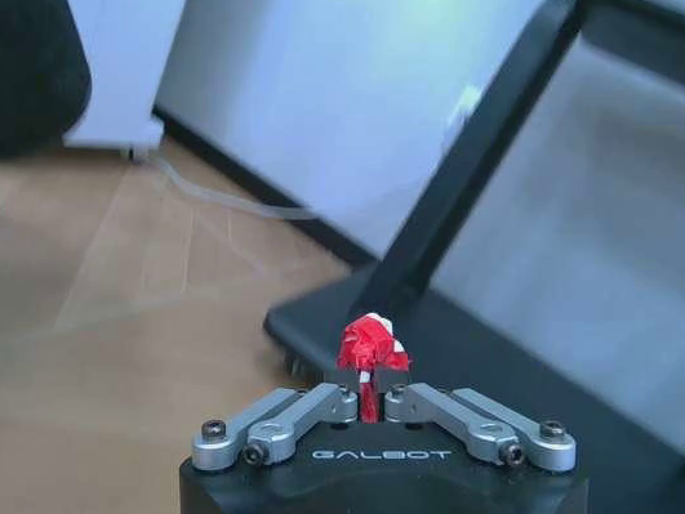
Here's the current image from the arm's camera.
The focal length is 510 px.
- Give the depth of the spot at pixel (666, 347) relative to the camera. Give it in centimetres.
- 83.9 centimetres.
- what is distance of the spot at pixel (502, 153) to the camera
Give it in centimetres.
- 80.4 centimetres.
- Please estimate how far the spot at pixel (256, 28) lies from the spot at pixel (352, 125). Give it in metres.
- 0.337 metres.
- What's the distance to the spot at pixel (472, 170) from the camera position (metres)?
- 0.657 metres.
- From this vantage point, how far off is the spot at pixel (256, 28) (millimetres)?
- 1147 millimetres.
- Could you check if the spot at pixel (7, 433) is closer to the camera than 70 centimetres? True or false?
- True.
